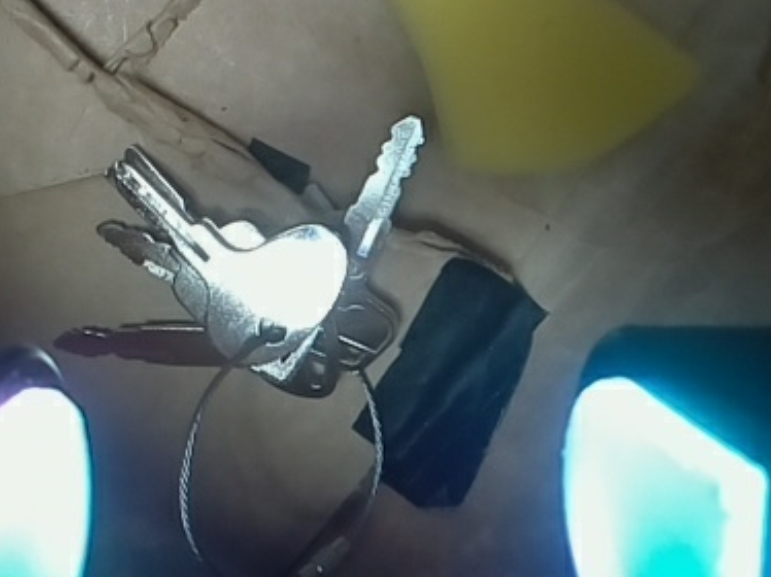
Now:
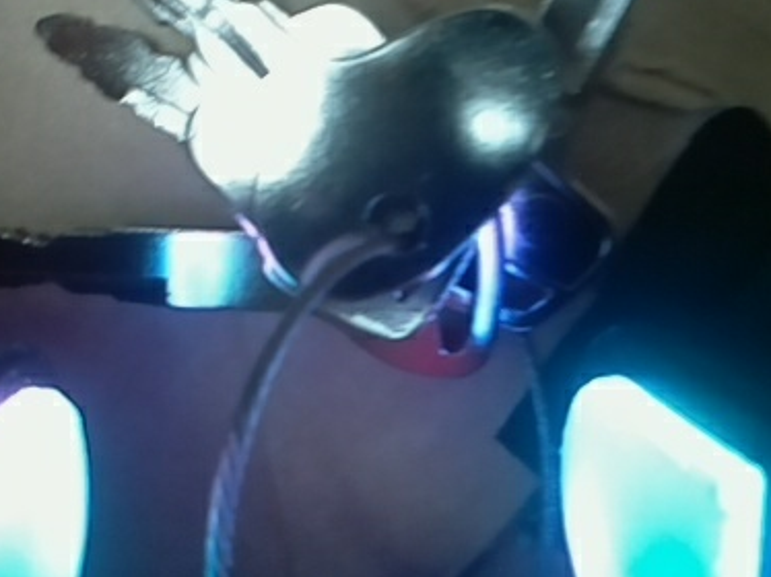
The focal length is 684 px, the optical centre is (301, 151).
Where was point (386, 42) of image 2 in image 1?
[265, 242]
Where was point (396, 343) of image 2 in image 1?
[284, 381]
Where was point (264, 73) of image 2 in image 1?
[207, 258]
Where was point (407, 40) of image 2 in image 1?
[274, 243]
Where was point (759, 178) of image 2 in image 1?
[488, 287]
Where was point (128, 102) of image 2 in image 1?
[145, 266]
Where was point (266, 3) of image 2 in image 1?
[207, 219]
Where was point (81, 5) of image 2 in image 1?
[118, 216]
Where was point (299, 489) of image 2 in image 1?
[248, 456]
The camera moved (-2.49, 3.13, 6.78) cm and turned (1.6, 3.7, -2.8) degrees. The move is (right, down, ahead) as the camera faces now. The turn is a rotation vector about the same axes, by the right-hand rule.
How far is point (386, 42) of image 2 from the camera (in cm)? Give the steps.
Match in image 1: (265, 242)
Lens distortion: small
Without the rotation = (265, 242) rotated by (-1.6, -3.7, 2.8) degrees = (215, 259)
Parallax in y = 259 − 42 = 217 px
Pixels from centre = 259 − 151 = 108 px
Depth = (focal length × move down − pixels from centre × move ahead) / parallax = (684 × 3.13 − 108 × 6.78) / 217 = (2140.92 − 732.24) / 217 = 1408.68 / 217 = 6.5 cm
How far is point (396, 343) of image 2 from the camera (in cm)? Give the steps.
Match in image 1: (284, 381)
Lens distortion: small
Without the rotation = (284, 381) rotated by (-1.6, -3.7, 2.8) degrees = (227, 401)
Parallax in x = 227 − 396 = -169 px
Pixels from centre = 227 − 301 = -74 px
Depth = (focal length × move right − pixels from centre × move ahead) / parallax = (684 × (-2.49) − (-74) × 6.78) / (-169) = (-1703.16 − (-501.72)) / (-169) = -1201.44 / (-169) = 7.1 cm
